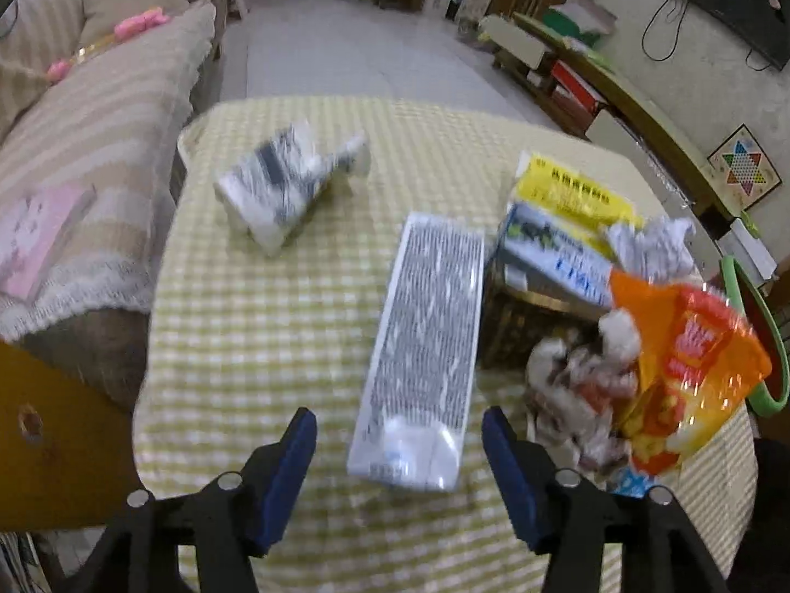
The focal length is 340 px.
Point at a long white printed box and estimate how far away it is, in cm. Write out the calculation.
Pixel: (425, 351)
Opposite edges: (375, 342), (474, 366)
Apparent span = sqrt((474 - 375)^2 + (366 - 342)^2) = 102 px
Physical span: about 3.6 cm
Depth = focal length * physical span / apparent span = 340 * 3.6 / 102 = 12.0 cm
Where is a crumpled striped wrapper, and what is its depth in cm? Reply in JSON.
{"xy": [282, 186], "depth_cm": 16.0}
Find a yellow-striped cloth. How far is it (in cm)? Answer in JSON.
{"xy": [272, 334], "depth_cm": 16.1}
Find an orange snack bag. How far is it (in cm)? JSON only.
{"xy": [683, 361], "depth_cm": 12.3}
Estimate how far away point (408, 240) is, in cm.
13.7
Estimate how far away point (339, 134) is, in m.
0.24
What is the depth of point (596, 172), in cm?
31.5
